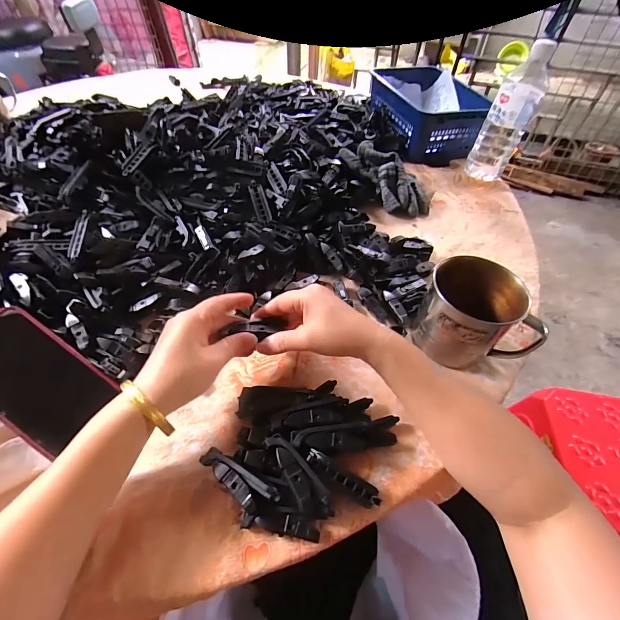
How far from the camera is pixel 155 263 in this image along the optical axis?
1.307 feet

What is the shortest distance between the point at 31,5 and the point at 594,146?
2.755 m

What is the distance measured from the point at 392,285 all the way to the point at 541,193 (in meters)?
1.436

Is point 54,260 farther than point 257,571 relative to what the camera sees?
Yes

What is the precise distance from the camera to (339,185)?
52.1cm

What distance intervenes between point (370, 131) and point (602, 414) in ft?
2.336

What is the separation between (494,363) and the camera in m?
0.378

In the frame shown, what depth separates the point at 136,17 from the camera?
5.474 ft

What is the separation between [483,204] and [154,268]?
1.702 feet

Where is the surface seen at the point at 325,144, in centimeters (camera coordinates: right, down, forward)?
(2.7, -28.1, 56.0)

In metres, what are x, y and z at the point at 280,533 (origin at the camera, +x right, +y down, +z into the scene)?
(-0.023, 0.177, 0.262)

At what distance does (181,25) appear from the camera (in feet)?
5.796

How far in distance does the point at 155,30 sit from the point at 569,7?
1819 millimetres

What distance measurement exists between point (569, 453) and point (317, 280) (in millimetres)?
590

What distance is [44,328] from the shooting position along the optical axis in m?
0.327

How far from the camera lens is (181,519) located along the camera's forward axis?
0.274 meters

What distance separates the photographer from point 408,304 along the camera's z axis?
0.408m

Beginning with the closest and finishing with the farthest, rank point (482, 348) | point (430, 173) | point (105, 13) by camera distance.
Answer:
point (482, 348), point (430, 173), point (105, 13)

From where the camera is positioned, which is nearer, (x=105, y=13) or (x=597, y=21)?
(x=597, y=21)

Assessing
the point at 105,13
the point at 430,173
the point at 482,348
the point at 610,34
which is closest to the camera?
the point at 482,348

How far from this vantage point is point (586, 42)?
1.183 meters

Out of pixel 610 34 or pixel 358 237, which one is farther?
pixel 610 34

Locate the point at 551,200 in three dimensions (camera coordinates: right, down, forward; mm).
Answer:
(1027, -464, 1406)
